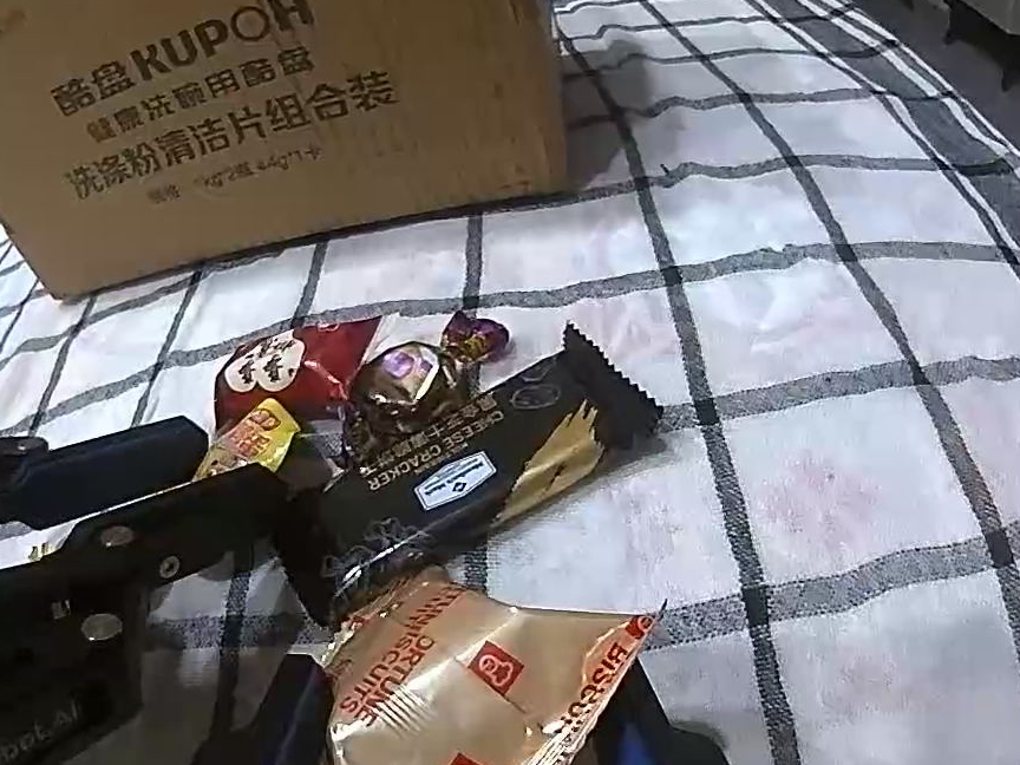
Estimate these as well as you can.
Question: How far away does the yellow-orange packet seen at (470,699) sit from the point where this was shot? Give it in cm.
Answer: Somewhere near 9.9cm.

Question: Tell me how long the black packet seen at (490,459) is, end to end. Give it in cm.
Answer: 9.2cm end to end.

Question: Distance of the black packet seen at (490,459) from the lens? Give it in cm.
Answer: That's 16.8cm.

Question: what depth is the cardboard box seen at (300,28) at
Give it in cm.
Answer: The depth is 18.8cm.

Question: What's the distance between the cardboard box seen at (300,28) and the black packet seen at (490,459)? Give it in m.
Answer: I'd say 0.145m.

